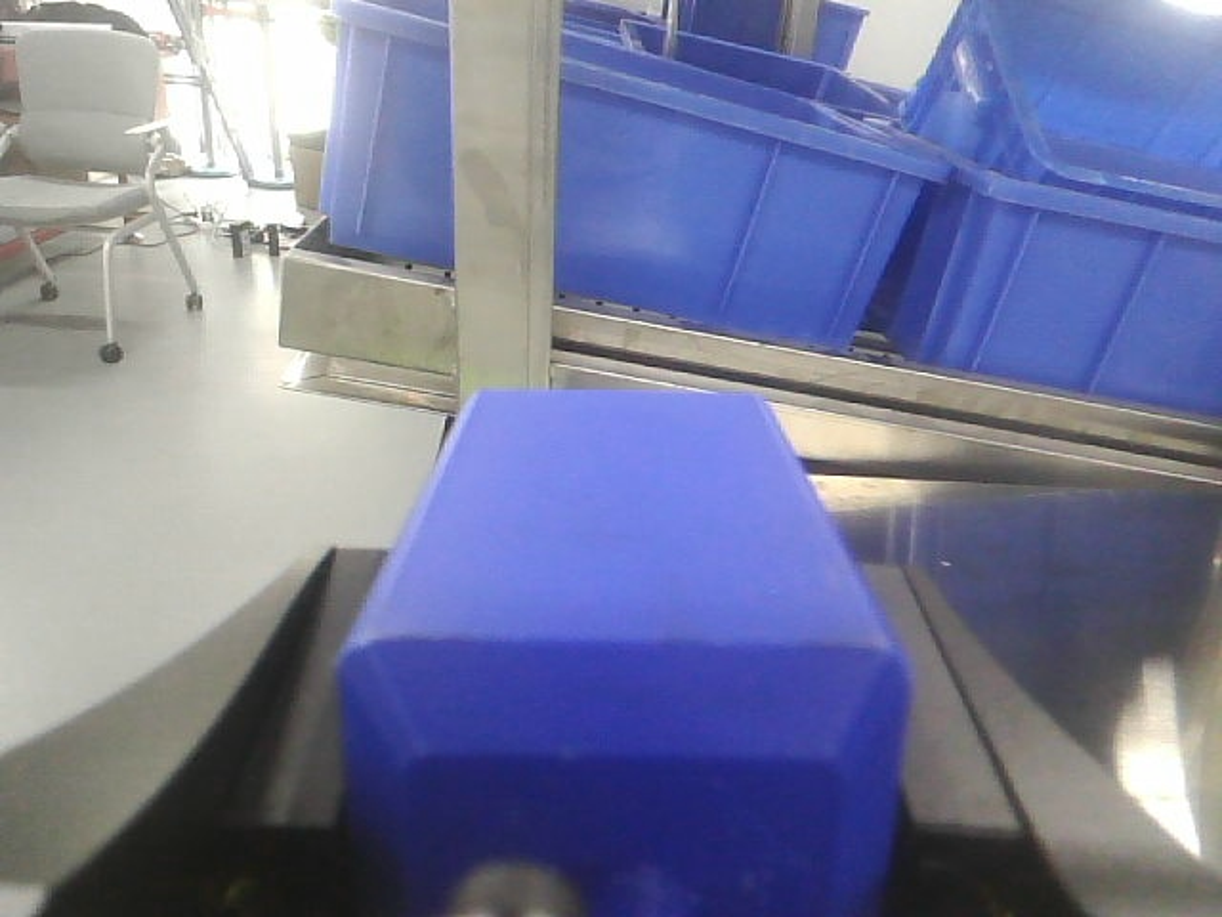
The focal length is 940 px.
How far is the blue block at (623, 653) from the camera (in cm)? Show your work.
True size: about 4.2 cm
Edges: (340, 653), (902, 653)
Size in pixels = 902 - 340 = 562 px
Depth = focal length * true size / size in pixels = 940 * 4.2 / 562 = 7.0 cm
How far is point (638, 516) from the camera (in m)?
0.091
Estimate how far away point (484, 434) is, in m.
0.109
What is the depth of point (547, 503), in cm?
9.3
